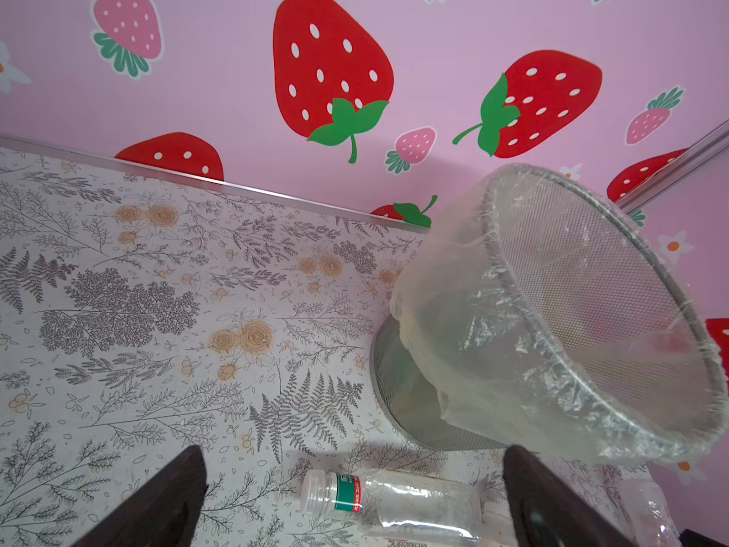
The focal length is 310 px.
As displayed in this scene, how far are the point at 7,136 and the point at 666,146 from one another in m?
1.084

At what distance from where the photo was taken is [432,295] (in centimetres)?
24.0

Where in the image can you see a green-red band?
(348, 492)

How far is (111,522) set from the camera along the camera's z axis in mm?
62

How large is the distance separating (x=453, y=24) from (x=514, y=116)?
0.185 metres

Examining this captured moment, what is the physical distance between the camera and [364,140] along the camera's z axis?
0.502m

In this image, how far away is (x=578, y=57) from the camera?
449mm

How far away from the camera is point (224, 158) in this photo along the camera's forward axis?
0.480 m

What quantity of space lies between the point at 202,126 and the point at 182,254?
0.560 ft

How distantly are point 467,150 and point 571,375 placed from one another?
1.442ft

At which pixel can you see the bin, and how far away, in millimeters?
(548,332), 202 millimeters

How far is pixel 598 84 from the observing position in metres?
0.488

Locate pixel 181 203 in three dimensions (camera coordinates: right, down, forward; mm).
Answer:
(-283, -100, 471)

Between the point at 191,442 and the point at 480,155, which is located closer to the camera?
the point at 191,442

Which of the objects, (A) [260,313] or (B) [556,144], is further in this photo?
(B) [556,144]

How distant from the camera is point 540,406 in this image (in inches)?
7.83

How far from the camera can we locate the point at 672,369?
0.977 feet

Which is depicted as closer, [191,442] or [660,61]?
[191,442]

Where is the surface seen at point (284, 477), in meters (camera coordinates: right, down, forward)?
(-0.093, 0.220, 0.344)
